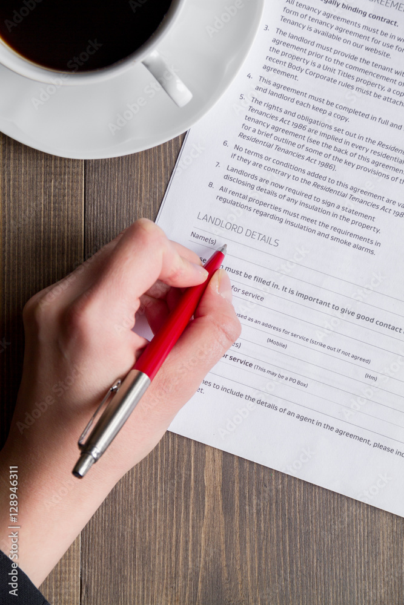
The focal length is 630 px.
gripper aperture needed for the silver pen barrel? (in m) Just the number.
0.010

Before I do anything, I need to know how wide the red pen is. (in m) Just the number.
0.010

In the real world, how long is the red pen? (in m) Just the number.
0.127

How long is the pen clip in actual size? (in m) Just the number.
0.038

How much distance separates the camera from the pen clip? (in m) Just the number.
0.303

